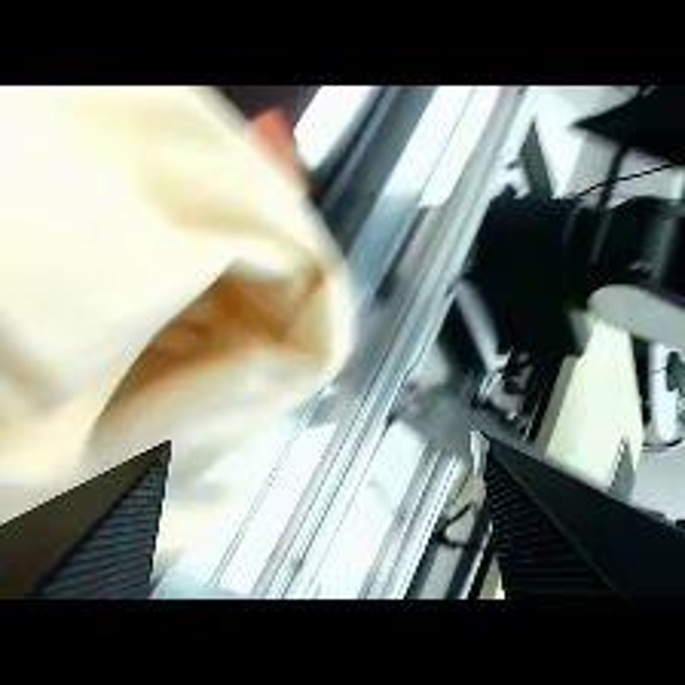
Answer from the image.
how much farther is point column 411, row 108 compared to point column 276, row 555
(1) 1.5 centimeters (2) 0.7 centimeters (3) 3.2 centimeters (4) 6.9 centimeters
(4) 6.9 centimeters
